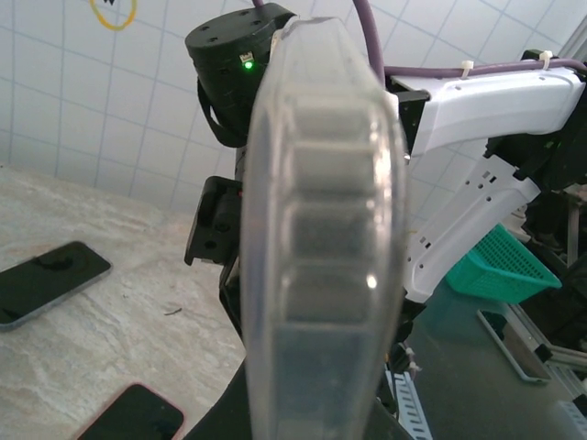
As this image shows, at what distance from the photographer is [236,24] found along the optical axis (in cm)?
21.5

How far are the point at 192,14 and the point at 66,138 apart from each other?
320 mm

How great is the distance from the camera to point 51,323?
0.404m

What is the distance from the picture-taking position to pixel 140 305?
18.48 inches

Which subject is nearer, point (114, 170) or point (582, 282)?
point (114, 170)

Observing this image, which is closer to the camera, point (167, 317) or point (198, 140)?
point (167, 317)

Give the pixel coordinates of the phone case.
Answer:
(321,238)

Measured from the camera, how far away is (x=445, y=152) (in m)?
0.741

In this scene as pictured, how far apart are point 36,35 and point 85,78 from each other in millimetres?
85

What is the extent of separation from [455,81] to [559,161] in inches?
6.33

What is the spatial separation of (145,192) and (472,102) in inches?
24.31

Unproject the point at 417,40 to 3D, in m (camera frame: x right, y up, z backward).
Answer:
(0.217, 0.313, -0.618)

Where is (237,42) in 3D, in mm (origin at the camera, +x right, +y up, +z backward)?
(-30, 98, -195)

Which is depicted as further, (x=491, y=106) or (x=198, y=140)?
(x=198, y=140)

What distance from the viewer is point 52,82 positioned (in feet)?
1.953

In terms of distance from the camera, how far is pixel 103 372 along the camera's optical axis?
0.382 meters

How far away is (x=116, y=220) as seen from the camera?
1.918 ft

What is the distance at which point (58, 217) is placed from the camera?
0.538 metres
